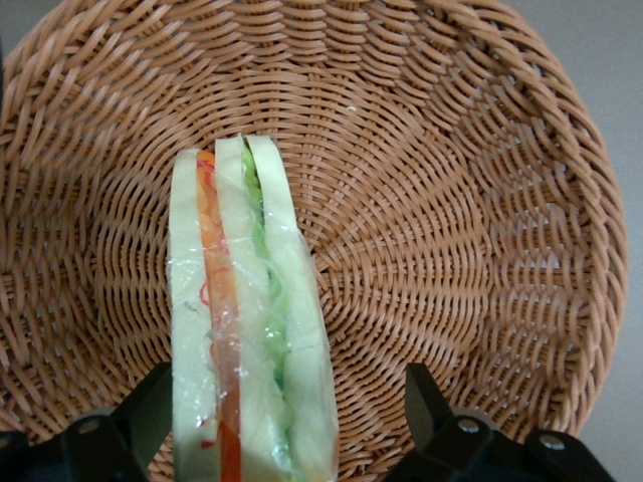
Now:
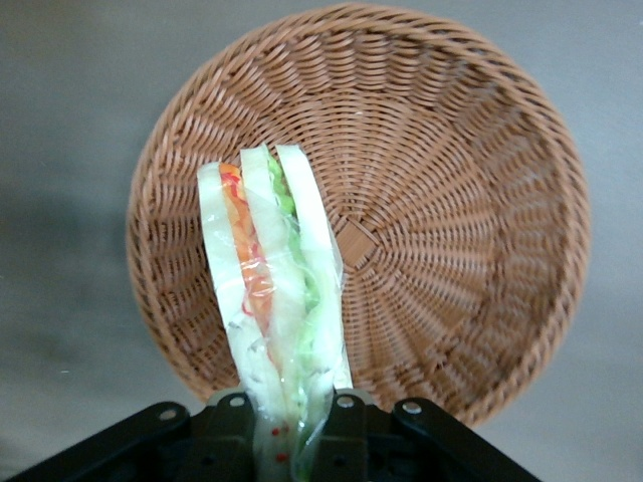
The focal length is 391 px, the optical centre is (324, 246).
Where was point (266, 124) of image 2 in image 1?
[224, 83]
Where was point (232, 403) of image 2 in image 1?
on the gripper
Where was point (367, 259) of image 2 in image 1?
hidden
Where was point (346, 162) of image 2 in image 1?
[315, 167]
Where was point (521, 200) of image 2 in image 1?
[529, 289]
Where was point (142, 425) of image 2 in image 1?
on the gripper
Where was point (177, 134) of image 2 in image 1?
[74, 44]
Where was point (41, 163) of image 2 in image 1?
out of view
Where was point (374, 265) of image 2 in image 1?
hidden
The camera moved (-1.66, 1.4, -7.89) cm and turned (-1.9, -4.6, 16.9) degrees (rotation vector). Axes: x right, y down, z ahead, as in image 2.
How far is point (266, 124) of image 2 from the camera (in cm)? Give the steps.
In image 1: (224, 83)
Lens distortion: small
Without the rotation = (224, 83) rotated by (1.9, 4.6, -16.9) degrees = (211, 103)
Disparity in x = 211 - 266 = -55 px
Pixels from centre = 211 - 324 = -113 px
Depth = (focal length * move right - pixels from centre * move ahead) / disparity = (391 * (-1.66) - (-113) * (-7.89)) / (-55) = (-649.06 - 891.57) / (-55) = -1540.63 / (-55) = 28.0 cm
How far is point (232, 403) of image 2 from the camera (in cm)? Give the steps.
In image 1: it moves with the camera, so can't triangulate
Estimated depth ~ 11.8 cm
